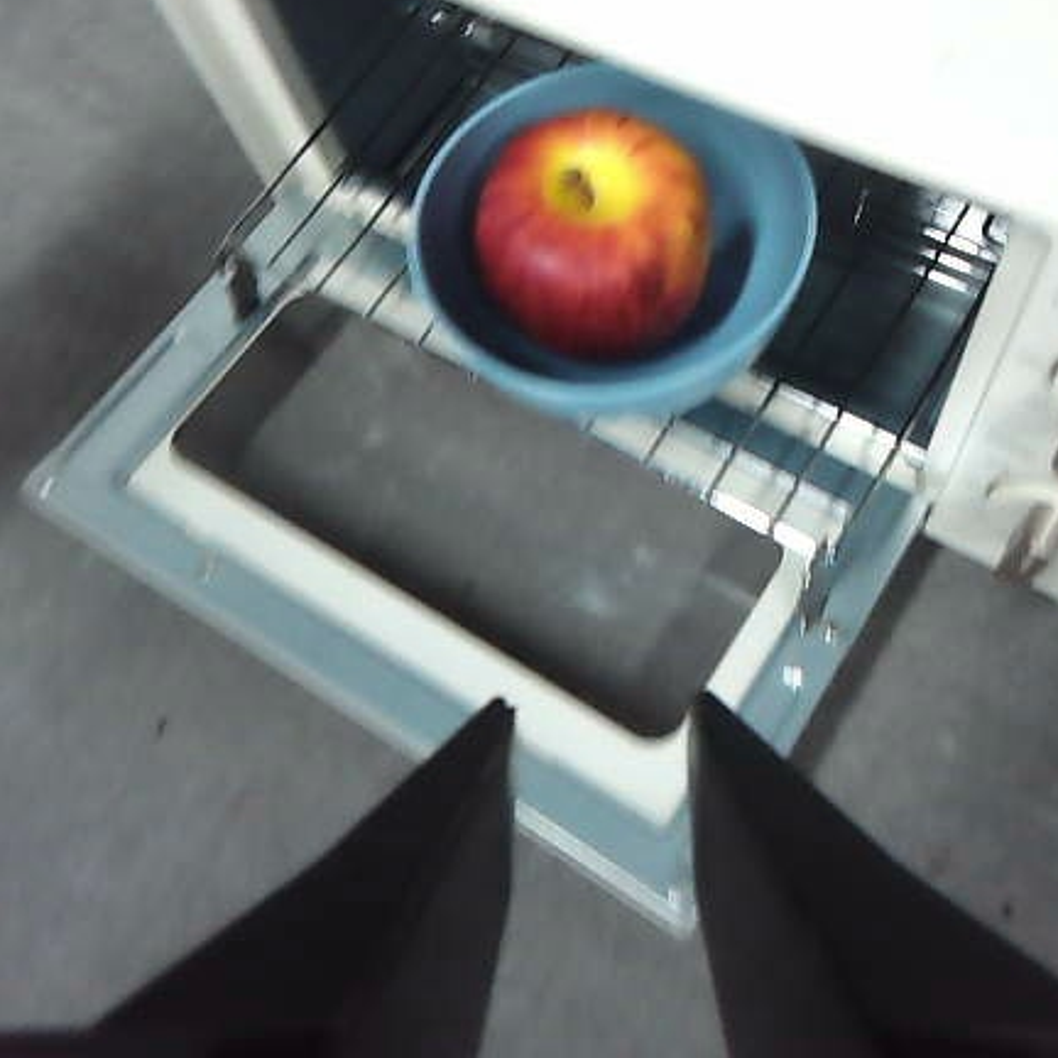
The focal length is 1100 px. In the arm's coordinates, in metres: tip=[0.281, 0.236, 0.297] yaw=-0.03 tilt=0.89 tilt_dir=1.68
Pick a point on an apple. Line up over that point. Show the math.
Apple: pixel (591, 226)
Where the gripper would land: (729, 961)
Offset right in the picture: about -0.021 m
Offset up in the picture: about 0.172 m
Picture right, in the arm's axes = (cos(yaw), sin(yaw)) = (cos(-0.03), sin(-0.03)) = (1.000, -0.030)
Picture up, in the arm's axes = (-sin(yaw), cos(yaw)) = (0.030, 1.000)
Move = offset right * picture right + offset up * picture up = -0.021 * (1.000, -0.030) + 0.172 * (0.030, 1.000) = (-0.016, 0.173) m
Target = tip + move = (0.281, 0.236) + (-0.016, 0.173) = (0.265, 0.409) m
Length of the move = sqrt((-0.016)^2 + 0.173^2) = 0.174 m
Lined up before moving (within 0.02 m)? 0.174 >= 0.02, so no
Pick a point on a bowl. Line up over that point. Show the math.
Bowl: pixel (775, 251)
Where the gripper would land: (729, 961)
Offset right in the picture: about 0.030 m
Offset up in the picture: about 0.176 m
Picture right, in the arm's axes = (cos(yaw), sin(yaw)) = (cos(-0.03), sin(-0.03)) = (1.000, -0.030)
Picture up, in the arm's axes = (-sin(yaw), cos(yaw)) = (0.030, 1.000)
Move = offset right * picture right + offset up * picture up = 0.030 * (1.000, -0.030) + 0.176 * (0.030, 1.000) = (0.035, 0.175) m
Target = tip + move = (0.281, 0.236) + (0.035, 0.175) = (0.316, 0.411) m
Length of the move = sqrt(0.035^2 + 0.175^2) = 0.178 m
Lined up before moving (within 0.02 m)? 0.178 >= 0.02, so no
